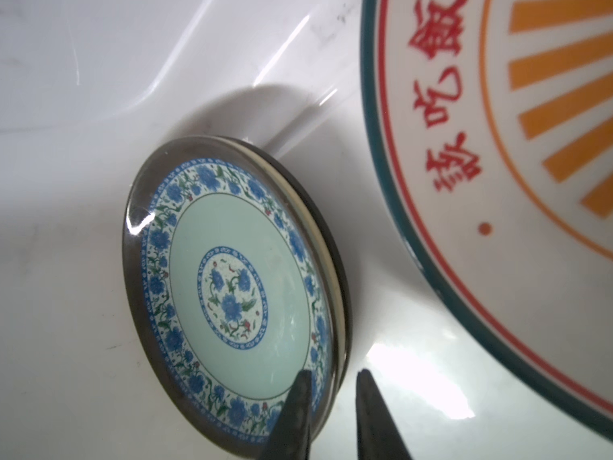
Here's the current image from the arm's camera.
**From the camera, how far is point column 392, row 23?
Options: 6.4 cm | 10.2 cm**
6.4 cm

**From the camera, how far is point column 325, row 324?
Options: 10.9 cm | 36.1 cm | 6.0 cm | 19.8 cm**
10.9 cm

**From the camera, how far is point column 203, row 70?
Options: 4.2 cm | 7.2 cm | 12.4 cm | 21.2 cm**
12.4 cm

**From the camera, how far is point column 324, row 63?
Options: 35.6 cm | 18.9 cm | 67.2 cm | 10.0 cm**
10.0 cm

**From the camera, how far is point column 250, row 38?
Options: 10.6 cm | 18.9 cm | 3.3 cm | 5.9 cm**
10.6 cm

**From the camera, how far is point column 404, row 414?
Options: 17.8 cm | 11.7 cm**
11.7 cm

